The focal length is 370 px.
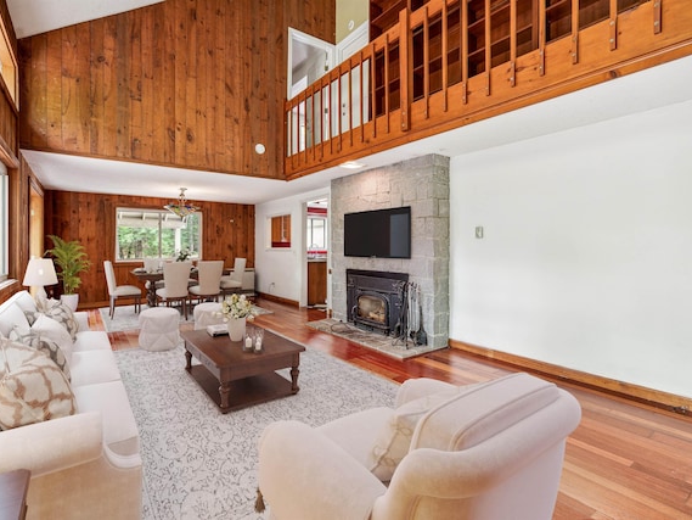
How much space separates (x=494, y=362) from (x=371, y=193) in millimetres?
2619

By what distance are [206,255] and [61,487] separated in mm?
7501

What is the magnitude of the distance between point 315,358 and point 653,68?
3546mm

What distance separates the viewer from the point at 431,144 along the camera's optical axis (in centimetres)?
389

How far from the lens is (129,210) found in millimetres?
7646

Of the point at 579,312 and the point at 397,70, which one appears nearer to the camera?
the point at 579,312

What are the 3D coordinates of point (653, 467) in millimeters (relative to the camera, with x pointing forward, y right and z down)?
(2091, 1708, 1148)

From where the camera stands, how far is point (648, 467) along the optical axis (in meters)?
2.09

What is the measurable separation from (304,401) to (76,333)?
6.88ft

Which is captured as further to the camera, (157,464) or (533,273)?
(533,273)

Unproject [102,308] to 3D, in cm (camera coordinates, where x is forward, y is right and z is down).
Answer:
(682, -446, 89)

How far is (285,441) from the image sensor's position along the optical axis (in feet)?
4.04

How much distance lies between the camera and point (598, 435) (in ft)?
7.98

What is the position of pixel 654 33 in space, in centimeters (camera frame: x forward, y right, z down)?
(218, 179, -131)

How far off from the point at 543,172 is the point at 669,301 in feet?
4.84

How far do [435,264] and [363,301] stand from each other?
1357 millimetres

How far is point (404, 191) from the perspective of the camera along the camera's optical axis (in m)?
4.65

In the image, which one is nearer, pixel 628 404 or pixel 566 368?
pixel 628 404

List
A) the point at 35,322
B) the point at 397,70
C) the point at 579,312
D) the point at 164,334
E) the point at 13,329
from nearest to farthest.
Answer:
the point at 13,329 < the point at 35,322 < the point at 579,312 < the point at 164,334 < the point at 397,70

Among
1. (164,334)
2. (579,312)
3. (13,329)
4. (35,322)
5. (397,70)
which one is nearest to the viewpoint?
(13,329)

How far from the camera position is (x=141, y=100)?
4.52 metres

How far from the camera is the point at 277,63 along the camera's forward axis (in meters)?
5.58

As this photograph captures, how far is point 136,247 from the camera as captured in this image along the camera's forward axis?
7.76 m
